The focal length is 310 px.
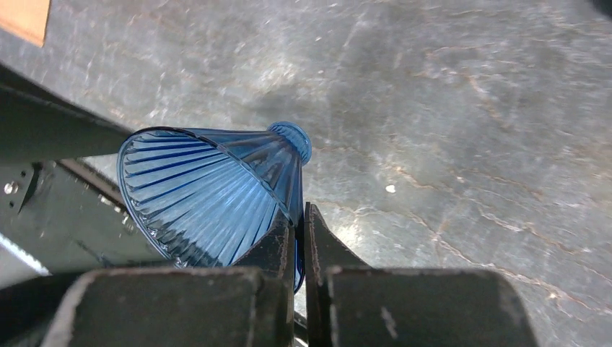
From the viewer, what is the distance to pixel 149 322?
3.1cm

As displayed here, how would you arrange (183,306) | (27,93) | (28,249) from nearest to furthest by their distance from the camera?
(183,306) < (27,93) < (28,249)

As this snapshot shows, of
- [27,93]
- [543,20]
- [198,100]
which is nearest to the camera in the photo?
[27,93]

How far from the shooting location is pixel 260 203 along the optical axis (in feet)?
0.518

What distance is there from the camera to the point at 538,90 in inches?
8.98

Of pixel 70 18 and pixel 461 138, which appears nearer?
pixel 461 138

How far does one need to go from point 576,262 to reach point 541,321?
0.189 ft

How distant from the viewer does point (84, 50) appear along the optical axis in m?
0.290

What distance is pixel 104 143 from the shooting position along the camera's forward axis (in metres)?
0.146

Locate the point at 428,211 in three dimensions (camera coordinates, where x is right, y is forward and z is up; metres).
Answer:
(0.103, 0.259, -0.031)

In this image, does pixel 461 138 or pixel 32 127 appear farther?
pixel 461 138

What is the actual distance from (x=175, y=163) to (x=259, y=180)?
0.186 feet

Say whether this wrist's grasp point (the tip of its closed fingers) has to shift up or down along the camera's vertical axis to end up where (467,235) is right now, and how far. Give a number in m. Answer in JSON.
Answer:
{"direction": "down", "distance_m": 0.033}

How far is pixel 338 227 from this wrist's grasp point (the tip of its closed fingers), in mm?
134

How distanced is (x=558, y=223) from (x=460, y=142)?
99 millimetres

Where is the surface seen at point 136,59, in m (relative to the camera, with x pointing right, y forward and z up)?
(-0.154, 0.282, 0.105)

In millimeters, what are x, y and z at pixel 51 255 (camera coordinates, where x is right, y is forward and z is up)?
(-277, 337, -89)

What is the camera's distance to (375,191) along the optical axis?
0.264 meters

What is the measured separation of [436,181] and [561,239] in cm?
10.7

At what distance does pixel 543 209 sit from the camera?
242mm

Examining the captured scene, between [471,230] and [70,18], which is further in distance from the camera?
[70,18]

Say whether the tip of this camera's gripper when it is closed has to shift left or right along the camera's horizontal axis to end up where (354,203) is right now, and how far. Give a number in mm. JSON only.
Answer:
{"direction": "right", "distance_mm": 45}

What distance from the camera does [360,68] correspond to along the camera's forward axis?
248mm

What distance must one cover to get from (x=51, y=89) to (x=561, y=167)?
0.458 m

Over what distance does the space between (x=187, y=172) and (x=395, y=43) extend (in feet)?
0.609

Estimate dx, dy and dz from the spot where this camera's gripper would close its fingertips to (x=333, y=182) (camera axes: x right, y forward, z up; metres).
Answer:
(0.027, 0.120, 0.010)

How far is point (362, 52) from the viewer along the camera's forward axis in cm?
24.6
